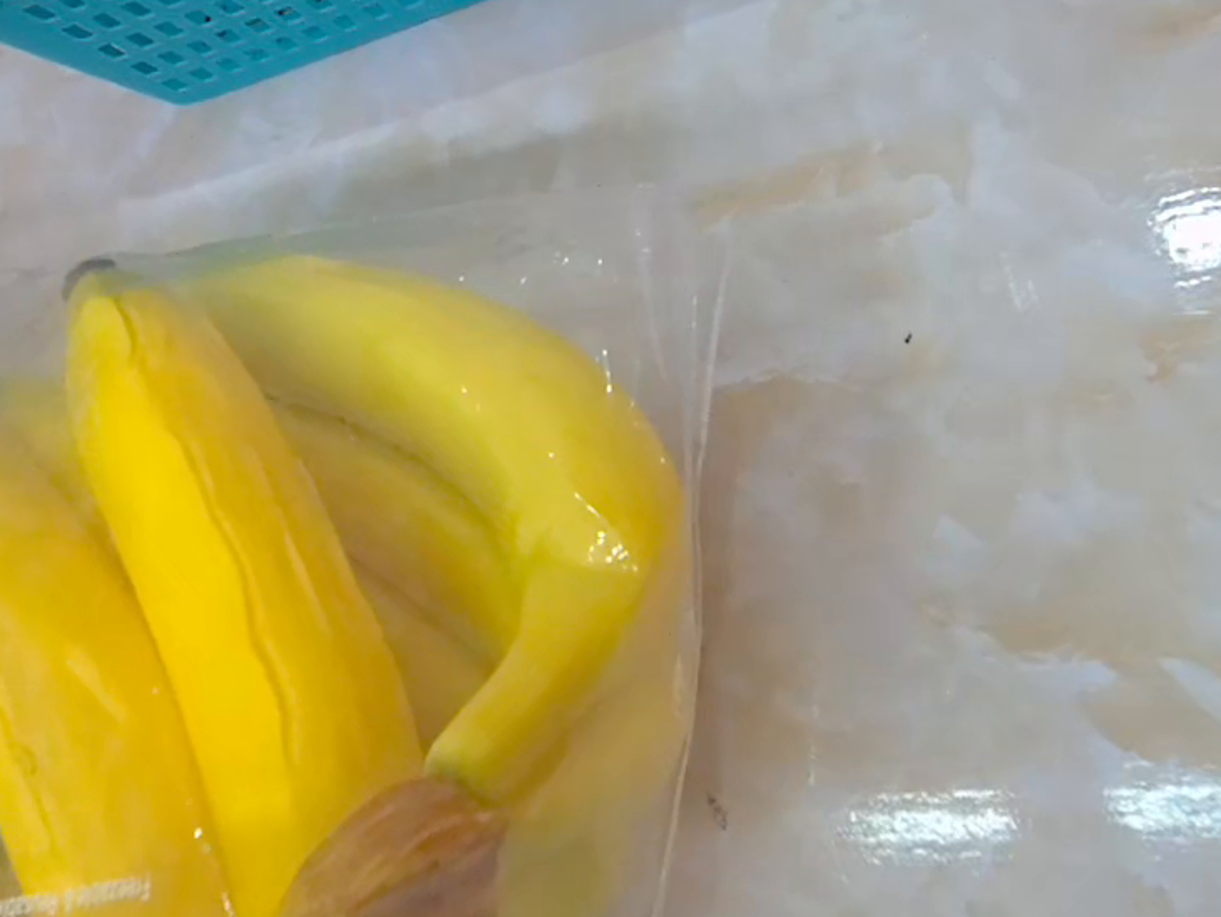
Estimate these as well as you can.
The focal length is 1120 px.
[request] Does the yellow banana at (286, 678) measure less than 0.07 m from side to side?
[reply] yes
